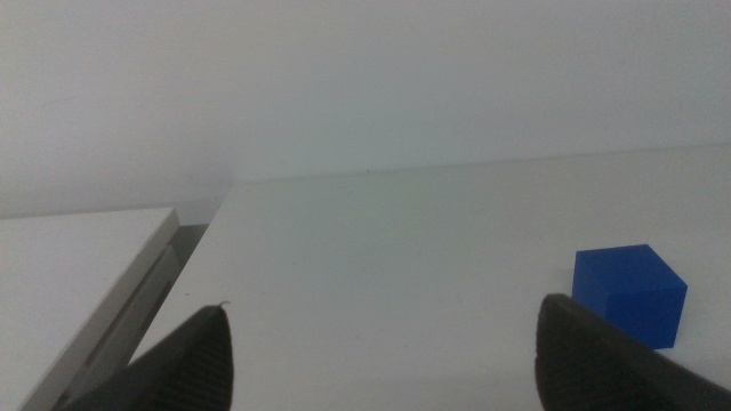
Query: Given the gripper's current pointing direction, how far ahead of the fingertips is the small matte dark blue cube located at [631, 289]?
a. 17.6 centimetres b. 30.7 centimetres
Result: a
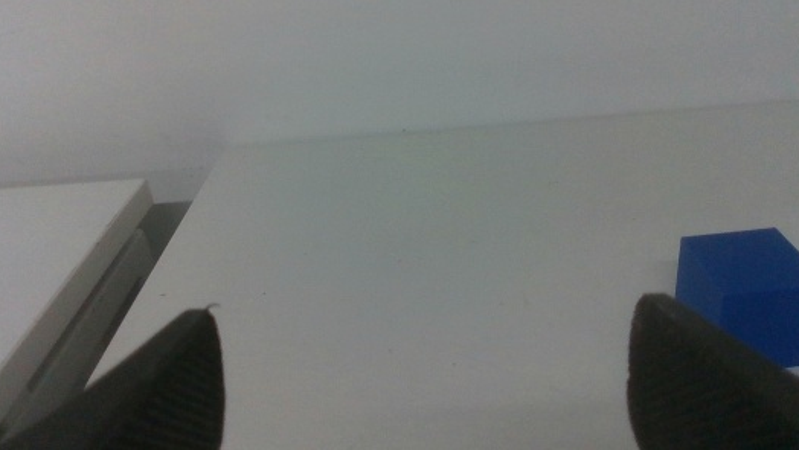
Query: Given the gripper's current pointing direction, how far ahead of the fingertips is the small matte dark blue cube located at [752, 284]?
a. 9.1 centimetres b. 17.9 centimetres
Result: b
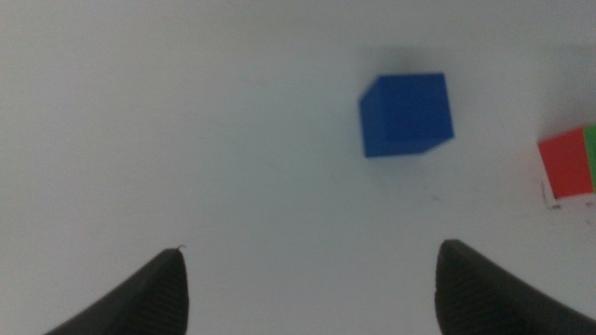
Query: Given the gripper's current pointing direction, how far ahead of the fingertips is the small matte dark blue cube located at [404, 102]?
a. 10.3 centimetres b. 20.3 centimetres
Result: b
